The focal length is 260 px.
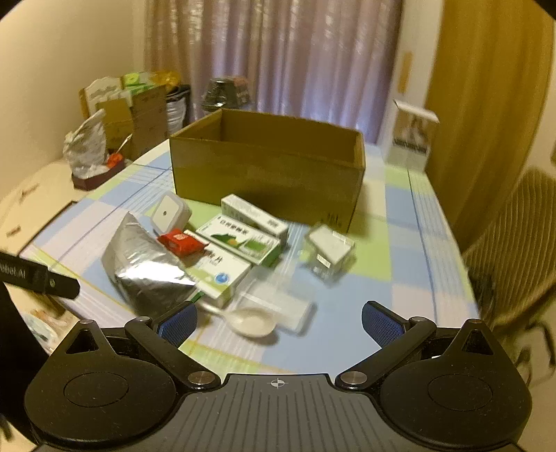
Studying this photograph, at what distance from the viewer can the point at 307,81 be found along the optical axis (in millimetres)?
1540

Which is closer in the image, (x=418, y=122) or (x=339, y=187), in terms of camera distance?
(x=339, y=187)

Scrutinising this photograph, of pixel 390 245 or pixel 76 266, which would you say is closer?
pixel 76 266

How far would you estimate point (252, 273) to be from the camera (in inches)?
14.49

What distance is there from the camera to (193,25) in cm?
134.9

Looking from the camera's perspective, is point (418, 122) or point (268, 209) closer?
point (268, 209)

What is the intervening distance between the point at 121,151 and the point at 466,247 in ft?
6.205

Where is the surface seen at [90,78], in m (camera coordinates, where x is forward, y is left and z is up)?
(1.245, 1.384, 1.154)

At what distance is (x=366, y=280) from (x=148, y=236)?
1.125ft

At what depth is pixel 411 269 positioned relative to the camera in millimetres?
427

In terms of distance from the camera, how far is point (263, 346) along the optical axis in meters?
0.305

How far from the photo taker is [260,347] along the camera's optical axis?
30.3 cm

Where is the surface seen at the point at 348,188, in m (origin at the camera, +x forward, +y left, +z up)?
(0.424, -0.119, 0.080)

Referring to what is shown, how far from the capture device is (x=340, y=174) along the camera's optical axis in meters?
0.413

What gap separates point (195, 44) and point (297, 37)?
2.475ft

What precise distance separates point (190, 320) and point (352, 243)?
355 mm

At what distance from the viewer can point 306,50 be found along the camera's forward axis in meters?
1.389
